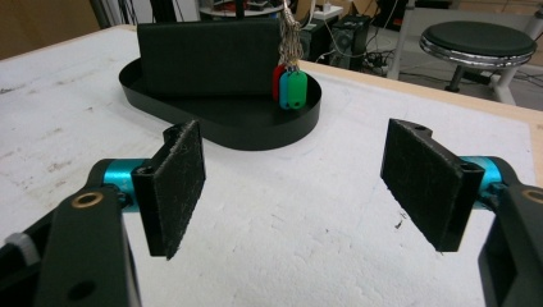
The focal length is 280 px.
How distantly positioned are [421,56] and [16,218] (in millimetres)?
2362

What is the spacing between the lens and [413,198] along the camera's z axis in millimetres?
97

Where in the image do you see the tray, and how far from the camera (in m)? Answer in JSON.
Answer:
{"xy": [256, 132], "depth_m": 0.277}

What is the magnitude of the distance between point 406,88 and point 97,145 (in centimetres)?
41.1

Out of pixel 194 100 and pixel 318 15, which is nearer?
pixel 194 100

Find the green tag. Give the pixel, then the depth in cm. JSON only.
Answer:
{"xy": [295, 90], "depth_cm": 32.1}

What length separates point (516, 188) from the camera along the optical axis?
0.072m

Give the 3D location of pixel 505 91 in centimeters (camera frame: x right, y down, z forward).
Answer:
(127.5, -34.0, 149.8)

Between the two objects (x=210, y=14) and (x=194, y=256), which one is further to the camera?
(x=210, y=14)

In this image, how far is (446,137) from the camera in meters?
0.303

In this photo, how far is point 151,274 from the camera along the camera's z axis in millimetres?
195

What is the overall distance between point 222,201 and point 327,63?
64.43 inches

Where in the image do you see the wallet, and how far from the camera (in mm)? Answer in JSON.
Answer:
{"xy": [211, 54], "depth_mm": 357}

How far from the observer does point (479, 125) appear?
1.046 ft

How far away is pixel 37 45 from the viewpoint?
1.512 metres

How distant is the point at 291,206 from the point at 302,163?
0.184 feet

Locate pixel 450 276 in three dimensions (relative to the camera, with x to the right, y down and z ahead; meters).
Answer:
(0.122, 0.084, 0.187)

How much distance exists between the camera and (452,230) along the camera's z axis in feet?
0.264

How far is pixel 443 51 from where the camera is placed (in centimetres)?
85.4
